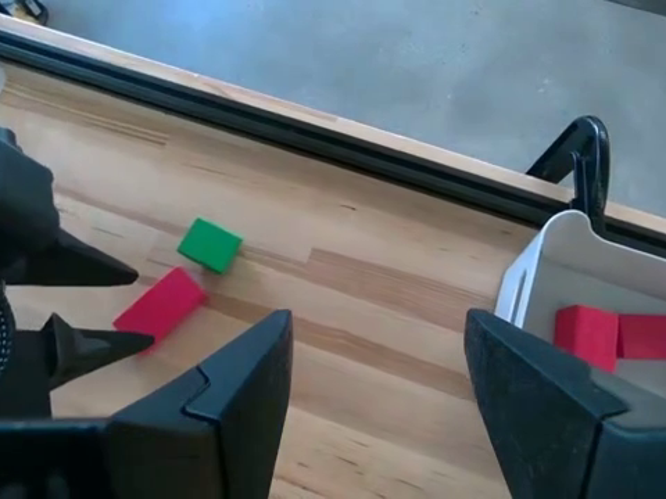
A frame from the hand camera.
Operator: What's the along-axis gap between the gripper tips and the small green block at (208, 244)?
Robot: 0.213 metres
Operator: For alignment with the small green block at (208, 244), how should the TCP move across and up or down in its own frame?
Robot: 0.108 metres to the left; 0.055 metres down
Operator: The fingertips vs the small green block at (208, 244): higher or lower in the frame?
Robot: lower
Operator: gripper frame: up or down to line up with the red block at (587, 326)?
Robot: down
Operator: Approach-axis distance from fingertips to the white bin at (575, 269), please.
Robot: 0.218 metres
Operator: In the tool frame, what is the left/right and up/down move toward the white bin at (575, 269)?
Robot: 0.167 metres to the right; 0.077 metres down
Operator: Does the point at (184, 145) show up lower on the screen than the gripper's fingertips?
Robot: no
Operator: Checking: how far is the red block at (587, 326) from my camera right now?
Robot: 0.305 metres
